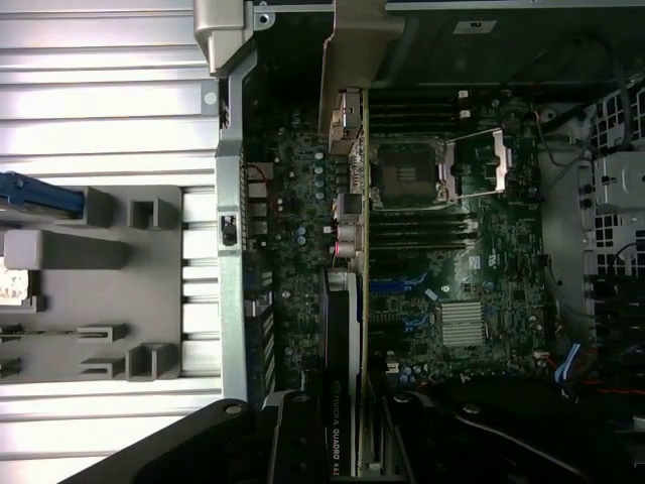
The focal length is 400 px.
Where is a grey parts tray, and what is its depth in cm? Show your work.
Position in the image: (128, 307)
Edge pixels: (91, 213), (91, 379)
Span in the image = 379 - 213 = 166 px
Actual span ≈ 16.9 cm
Distance = focal length · actual span / span in the image = 400 · 16.9 / 166 = 40.7 cm
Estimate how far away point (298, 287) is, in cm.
41.2
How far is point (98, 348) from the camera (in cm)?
41.9
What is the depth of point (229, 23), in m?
0.268
